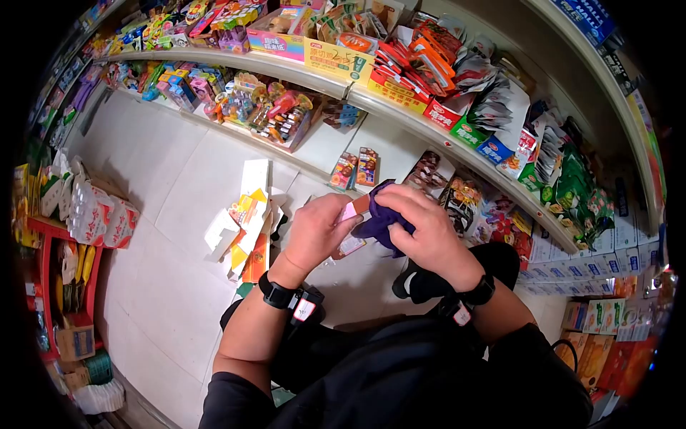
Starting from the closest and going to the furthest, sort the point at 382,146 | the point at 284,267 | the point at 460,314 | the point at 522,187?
the point at 460,314 → the point at 284,267 → the point at 522,187 → the point at 382,146

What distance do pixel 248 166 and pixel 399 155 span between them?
63.8cm

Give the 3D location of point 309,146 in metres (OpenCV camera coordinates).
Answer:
(-0.153, -0.283, 0.827)

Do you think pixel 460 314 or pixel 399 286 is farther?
pixel 399 286

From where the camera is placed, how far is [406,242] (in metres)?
0.275

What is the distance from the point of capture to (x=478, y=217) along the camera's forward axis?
772 mm

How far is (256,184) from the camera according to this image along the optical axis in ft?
2.870

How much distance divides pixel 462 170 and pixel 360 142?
429mm

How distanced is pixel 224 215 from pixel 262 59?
63.5 cm

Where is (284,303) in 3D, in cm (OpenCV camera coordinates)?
(-9.8, 13.0, 31.0)

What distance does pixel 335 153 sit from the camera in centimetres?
92.3

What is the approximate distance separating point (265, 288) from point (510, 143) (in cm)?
56.5

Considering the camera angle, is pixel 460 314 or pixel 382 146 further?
pixel 382 146

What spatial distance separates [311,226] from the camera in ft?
0.976

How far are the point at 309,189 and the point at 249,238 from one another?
1.108ft

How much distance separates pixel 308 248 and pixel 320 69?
39.9 cm

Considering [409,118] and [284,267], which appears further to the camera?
[409,118]

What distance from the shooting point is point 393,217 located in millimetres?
281

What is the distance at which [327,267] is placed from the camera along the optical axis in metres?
0.891

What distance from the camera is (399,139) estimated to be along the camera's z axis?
848 millimetres

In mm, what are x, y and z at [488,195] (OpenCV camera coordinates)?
(638, -106, 850)

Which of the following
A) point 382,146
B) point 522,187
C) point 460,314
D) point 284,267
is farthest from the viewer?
point 382,146

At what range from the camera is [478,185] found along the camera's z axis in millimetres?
797
